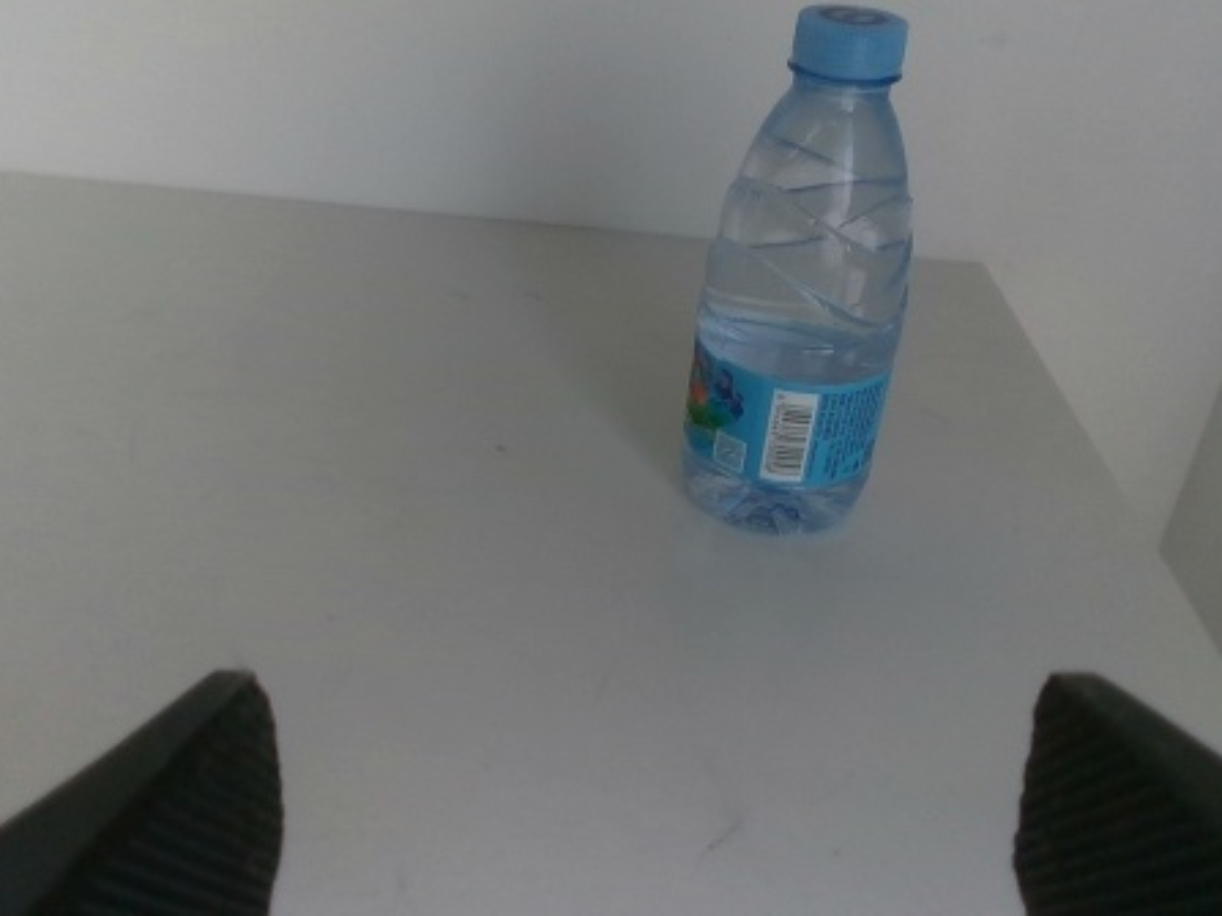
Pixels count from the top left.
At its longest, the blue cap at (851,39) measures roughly 3.1 centimeters.
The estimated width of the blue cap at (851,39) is 2.1 centimeters.
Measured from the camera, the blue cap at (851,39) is 34.6 centimeters away.
